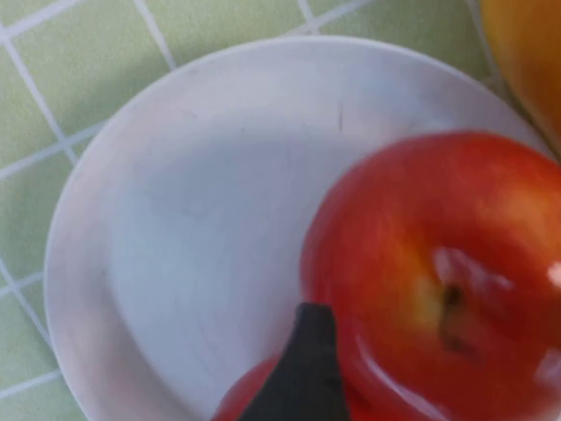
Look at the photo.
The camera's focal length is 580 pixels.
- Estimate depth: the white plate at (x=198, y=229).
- about 216 millimetres
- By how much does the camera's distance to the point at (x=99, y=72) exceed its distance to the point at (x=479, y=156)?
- about 55 millimetres
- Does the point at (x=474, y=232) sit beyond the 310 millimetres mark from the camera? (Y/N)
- N
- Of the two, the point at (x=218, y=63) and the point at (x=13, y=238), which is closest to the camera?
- the point at (x=218, y=63)
